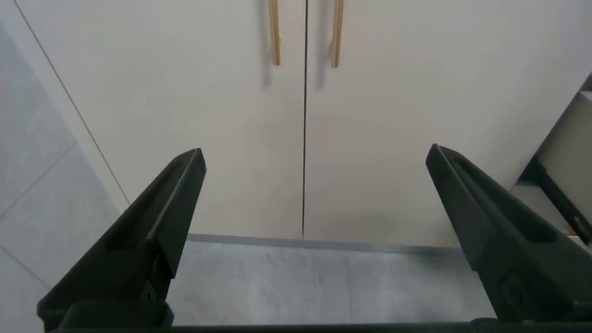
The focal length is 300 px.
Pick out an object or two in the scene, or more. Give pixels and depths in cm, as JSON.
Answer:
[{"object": "cupboard doors", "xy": [185, 111], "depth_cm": 48.5}]

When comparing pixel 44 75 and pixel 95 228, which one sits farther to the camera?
pixel 95 228

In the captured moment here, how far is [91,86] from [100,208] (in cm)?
29.8

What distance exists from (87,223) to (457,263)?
2.886 ft

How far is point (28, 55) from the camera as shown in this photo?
44.5cm

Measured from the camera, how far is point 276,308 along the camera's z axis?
2.300ft

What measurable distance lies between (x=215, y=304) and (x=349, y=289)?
32.0 cm

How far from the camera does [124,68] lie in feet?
1.454

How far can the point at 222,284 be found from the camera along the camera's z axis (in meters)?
0.742

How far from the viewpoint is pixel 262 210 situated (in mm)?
637

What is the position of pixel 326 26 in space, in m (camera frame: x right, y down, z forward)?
(0.042, -0.181, 0.384)

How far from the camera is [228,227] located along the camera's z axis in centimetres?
68.7

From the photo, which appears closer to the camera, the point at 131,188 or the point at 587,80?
the point at 587,80

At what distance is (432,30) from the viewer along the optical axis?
380 mm

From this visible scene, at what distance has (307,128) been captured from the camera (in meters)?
0.490

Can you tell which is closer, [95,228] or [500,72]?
[500,72]

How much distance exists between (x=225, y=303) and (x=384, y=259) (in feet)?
1.365

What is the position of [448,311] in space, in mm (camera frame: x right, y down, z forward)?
(360, 331, 692)
